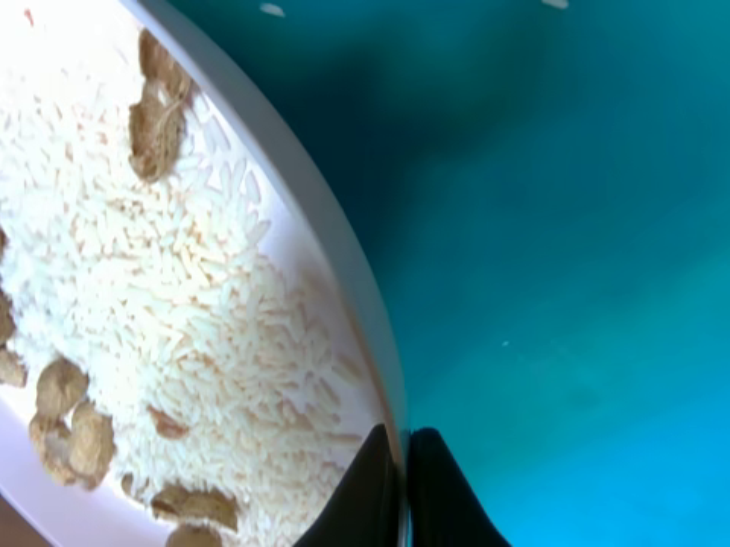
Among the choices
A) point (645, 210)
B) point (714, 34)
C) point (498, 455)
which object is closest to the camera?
point (714, 34)

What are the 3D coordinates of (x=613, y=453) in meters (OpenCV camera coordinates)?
(0.083, 0.060, 0.158)

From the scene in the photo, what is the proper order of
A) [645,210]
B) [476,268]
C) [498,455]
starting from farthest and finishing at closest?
[498,455]
[476,268]
[645,210]

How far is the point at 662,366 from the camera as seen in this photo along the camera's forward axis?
138 mm

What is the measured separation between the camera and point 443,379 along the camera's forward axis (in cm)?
16.8

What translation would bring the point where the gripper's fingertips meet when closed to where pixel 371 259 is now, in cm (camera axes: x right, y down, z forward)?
(-0.5, -3.9, 6.1)

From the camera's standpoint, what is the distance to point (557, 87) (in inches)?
4.59

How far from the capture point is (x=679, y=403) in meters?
0.14

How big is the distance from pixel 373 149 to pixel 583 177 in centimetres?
5.7

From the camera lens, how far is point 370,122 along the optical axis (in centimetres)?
13.7

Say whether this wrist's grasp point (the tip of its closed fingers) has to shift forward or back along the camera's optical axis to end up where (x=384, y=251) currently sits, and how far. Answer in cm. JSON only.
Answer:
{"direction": "forward", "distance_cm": 5.9}

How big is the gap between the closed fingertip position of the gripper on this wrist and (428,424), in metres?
0.09

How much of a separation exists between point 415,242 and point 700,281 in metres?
0.08

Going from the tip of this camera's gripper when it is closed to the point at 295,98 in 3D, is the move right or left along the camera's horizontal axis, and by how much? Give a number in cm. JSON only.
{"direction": "left", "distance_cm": 2.6}

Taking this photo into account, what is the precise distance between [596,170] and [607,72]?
24mm

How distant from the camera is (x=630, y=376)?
0.14 metres

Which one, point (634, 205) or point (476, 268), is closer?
point (634, 205)

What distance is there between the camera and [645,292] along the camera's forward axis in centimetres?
13.1

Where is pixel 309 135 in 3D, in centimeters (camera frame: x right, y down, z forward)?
(-1.6, -4.0, 14.5)

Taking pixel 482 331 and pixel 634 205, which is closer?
pixel 634 205

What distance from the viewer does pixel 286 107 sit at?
144 millimetres

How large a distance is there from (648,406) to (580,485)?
0.140 feet

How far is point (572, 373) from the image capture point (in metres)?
0.15

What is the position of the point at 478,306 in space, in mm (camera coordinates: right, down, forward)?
(35, 10, 151)

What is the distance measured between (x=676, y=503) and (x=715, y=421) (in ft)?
0.12

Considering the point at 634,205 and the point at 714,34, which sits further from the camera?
the point at 634,205
